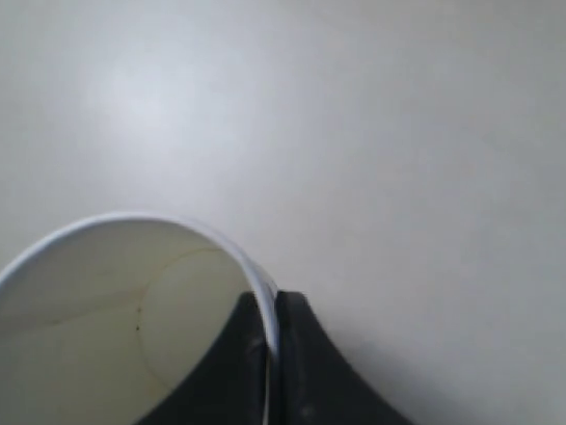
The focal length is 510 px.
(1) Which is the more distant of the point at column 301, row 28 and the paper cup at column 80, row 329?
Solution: the point at column 301, row 28
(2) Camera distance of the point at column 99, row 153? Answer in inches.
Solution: 10.3 inches
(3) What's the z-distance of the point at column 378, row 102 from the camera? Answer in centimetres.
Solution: 22.2 centimetres
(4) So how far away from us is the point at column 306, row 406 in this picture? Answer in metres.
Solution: 0.074 metres
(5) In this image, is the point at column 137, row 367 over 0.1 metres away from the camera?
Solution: yes
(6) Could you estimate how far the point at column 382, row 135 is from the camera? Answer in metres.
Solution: 0.218 metres
